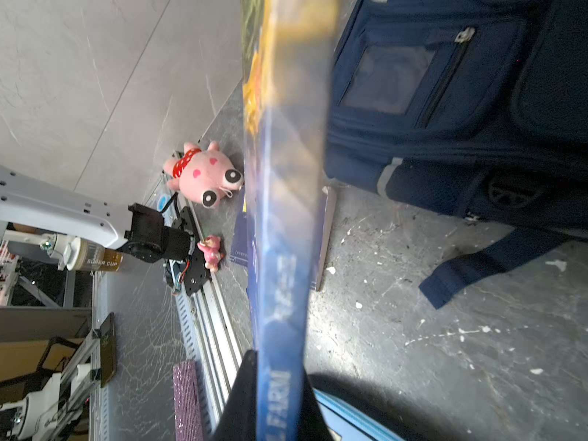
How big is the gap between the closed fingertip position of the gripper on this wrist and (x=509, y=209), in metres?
0.216

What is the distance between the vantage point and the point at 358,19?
326 mm

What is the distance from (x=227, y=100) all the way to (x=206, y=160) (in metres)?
0.235

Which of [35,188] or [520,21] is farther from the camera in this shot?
[35,188]

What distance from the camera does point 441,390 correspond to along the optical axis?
0.241 metres

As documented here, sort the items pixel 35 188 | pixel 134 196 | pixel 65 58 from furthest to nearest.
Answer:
pixel 134 196
pixel 65 58
pixel 35 188

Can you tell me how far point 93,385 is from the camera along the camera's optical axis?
24.10 inches

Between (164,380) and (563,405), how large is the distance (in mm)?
558

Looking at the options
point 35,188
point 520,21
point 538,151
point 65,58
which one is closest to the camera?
point 538,151

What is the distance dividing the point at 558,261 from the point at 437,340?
0.113 m

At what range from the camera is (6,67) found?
423 millimetres

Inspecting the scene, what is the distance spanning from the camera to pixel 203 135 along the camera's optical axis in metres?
0.682

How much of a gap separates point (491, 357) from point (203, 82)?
707 mm

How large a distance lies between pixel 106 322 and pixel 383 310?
0.761 m

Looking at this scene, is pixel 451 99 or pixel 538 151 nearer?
pixel 538 151

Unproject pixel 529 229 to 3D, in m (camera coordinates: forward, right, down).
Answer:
(0.229, 0.199, 0.007)

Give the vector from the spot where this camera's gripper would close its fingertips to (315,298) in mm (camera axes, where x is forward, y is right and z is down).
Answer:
(240, 35, 47)

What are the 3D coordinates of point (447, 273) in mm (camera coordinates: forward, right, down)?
(238, 138, 45)

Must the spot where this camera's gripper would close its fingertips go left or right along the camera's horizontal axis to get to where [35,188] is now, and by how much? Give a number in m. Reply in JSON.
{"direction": "left", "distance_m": 0.352}

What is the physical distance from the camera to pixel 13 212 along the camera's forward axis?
29.3 centimetres

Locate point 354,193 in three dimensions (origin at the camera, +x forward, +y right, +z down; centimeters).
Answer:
(33.9, 7.9, -3.4)

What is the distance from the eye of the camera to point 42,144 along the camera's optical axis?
1.725 feet

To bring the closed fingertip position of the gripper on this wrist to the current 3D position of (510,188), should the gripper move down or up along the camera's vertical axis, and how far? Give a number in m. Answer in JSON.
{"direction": "up", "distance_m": 0.073}

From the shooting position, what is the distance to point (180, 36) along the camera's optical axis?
0.534m

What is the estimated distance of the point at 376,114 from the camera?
0.917 ft

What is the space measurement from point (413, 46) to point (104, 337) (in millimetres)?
888

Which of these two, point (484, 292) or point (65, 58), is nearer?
point (484, 292)
